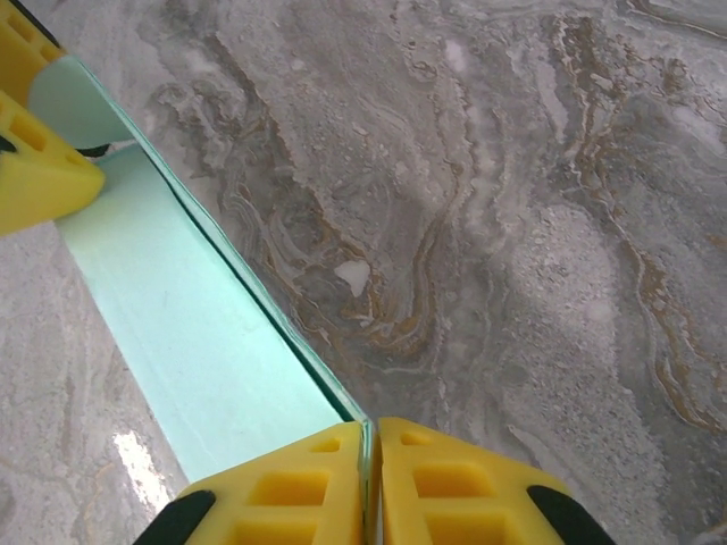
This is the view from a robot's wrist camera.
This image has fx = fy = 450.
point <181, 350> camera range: 128 mm.
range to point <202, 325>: 130 mm.
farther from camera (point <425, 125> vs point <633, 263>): Point <425, 125>.
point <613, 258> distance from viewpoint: 232 mm.
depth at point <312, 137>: 294 mm.
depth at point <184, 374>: 125 mm.
